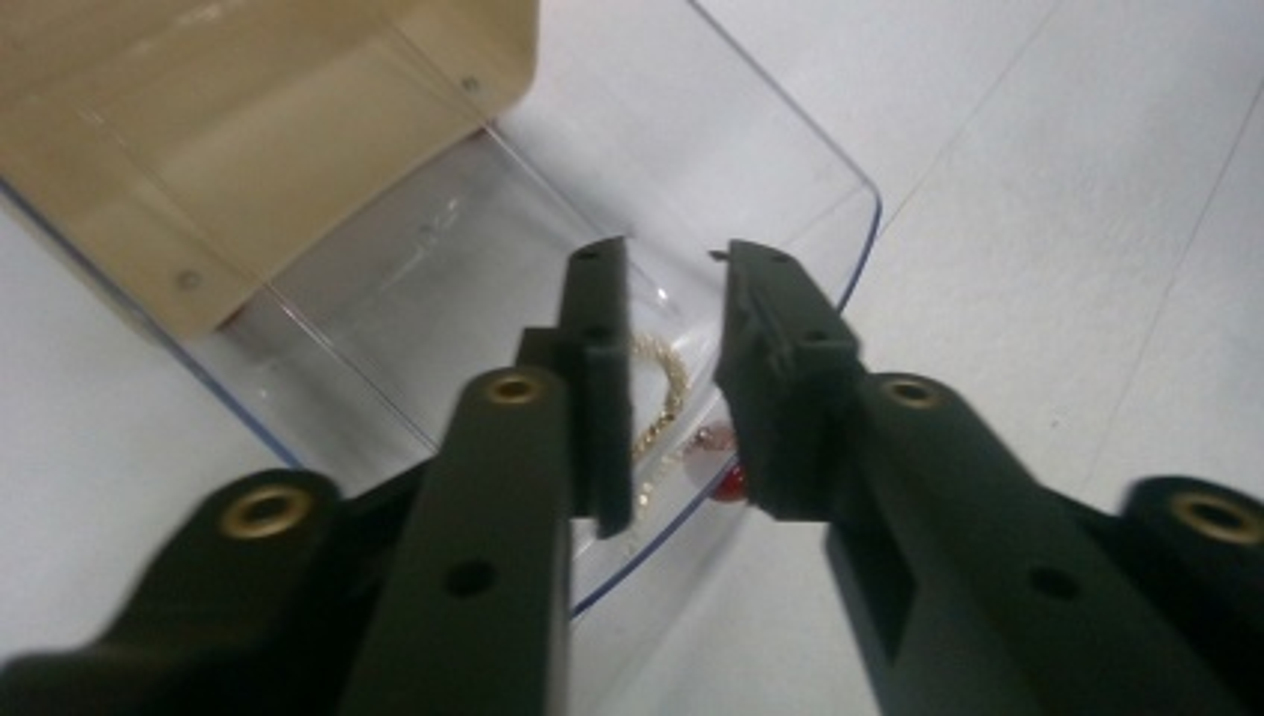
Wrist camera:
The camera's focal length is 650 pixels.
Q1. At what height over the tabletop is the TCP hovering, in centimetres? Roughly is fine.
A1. 7 centimeters.

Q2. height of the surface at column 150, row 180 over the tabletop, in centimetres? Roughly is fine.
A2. 2 centimeters.

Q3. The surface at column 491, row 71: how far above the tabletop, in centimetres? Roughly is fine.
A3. 2 centimeters.

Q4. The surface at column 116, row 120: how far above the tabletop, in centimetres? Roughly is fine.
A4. 2 centimeters.

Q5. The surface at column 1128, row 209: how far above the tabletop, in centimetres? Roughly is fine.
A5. 0 centimeters.

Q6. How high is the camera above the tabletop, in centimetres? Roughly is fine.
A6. 17 centimeters.

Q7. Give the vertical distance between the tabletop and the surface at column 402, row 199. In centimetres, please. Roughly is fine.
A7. 0 centimeters.

